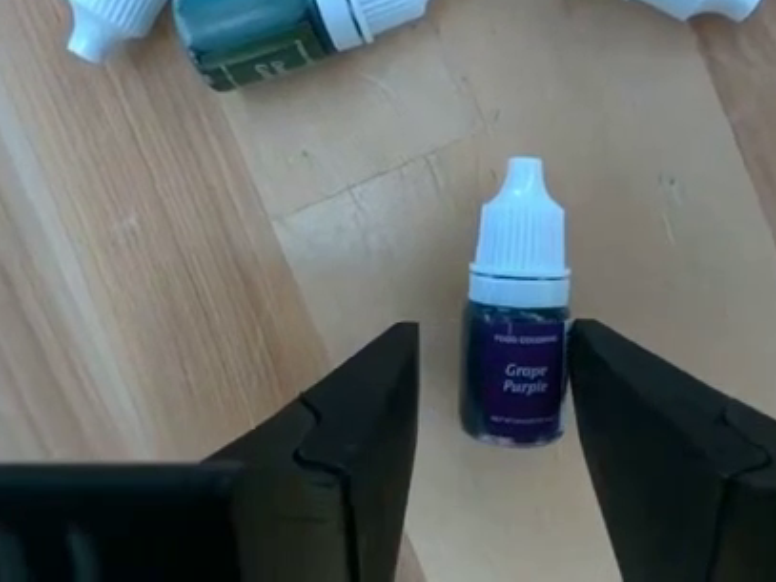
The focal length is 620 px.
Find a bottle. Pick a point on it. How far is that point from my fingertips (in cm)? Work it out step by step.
Where the fingertips would meet: at (500, 352), depth ≈ 11.0 cm
Bottle: at (517, 311), depth ≈ 10.1 cm
Forward = object depth − fingertip depth = 10.1 − 11.0 = -0.9 cm
Right of the fingertips ≈ 0.2 cm
Down from the fingertips ≈ -0.8 cm
Distance = √(forward² + right² + down²) = √((-0.9)² + 0.2² + (-0.8)²) = 1.2 cm
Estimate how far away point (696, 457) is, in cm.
6.3
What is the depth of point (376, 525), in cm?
7.2
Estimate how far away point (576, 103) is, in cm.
11.6
